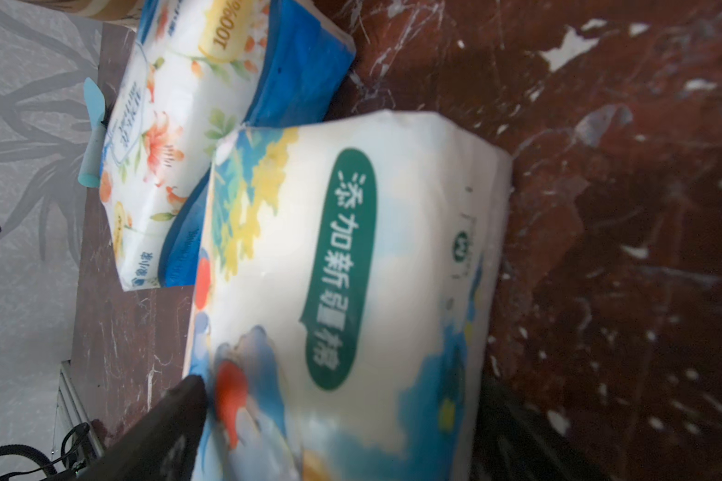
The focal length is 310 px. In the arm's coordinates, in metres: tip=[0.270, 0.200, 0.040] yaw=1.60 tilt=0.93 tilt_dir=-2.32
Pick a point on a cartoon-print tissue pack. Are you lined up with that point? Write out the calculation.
Cartoon-print tissue pack: at (356, 217)
Where the gripper would land if lowered vertically: (340, 388)
Offset right in the picture ≈ 0.021 m
Offset up in the picture ≈ 0.046 m
Picture right, in the arm's axes = (cos(yaw), sin(yaw)) = (cos(1.60), sin(1.60)) = (-0.029, 1.000)
Picture up, in the arm's axes = (-sin(yaw), cos(yaw)) = (-1.000, -0.029)
Move = offset right * picture right + offset up * picture up = 0.021 * (-0.029, 1.000) + 0.046 * (-1.000, -0.029) = (-0.047, 0.020) m
Goal = tip + move = (0.270, 0.200) + (-0.047, 0.020) = (0.223, 0.220) m
Distance to move = sqrt((-0.047)^2 + 0.020^2) = 0.051 m
Lined up (within 0.02 m)? 0.051 >= 0.02, so no
